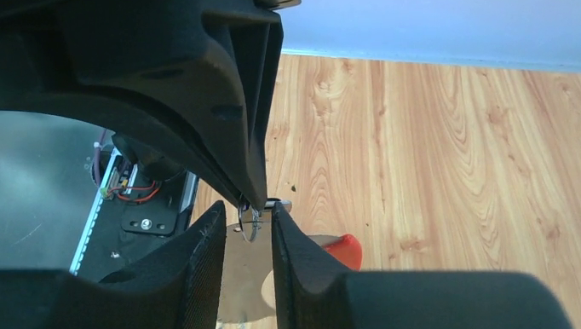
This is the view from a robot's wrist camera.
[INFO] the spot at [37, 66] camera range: 2.3 inches
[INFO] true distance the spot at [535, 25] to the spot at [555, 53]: 3.3 inches
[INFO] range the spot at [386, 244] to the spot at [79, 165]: 17.0 inches
